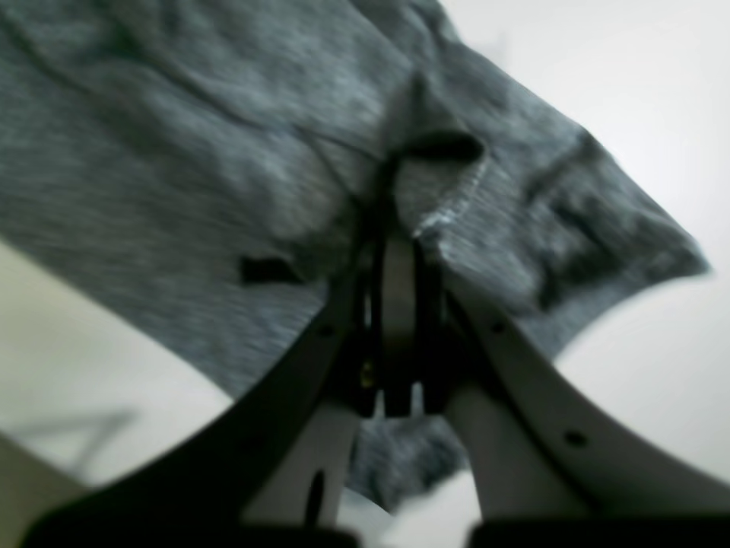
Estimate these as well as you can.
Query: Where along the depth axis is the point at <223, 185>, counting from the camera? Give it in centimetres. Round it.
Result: 18 cm
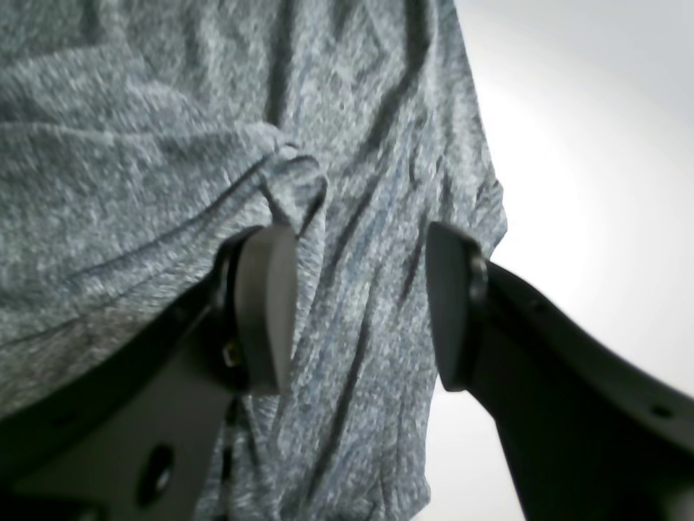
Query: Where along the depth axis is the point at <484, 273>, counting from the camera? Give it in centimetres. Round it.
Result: 8 cm
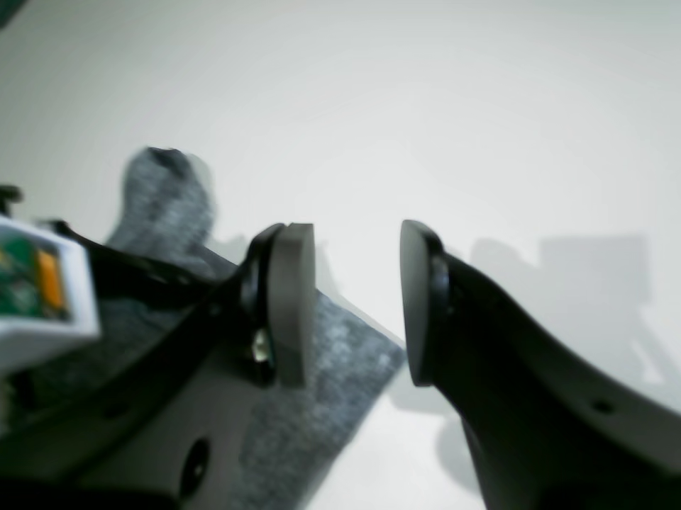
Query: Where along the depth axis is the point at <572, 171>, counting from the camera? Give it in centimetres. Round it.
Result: 22 cm
